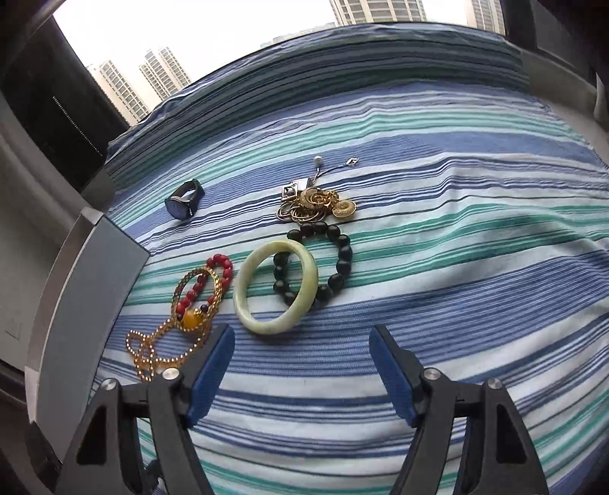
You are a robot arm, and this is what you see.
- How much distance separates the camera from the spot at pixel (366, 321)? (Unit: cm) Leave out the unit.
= 15.6
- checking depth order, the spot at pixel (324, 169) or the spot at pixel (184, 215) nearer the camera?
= spot at pixel (324, 169)
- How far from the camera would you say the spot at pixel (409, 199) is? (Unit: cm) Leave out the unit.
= 19.4
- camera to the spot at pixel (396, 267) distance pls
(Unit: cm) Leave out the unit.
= 16.7
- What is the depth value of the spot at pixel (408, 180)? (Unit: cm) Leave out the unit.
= 20.6
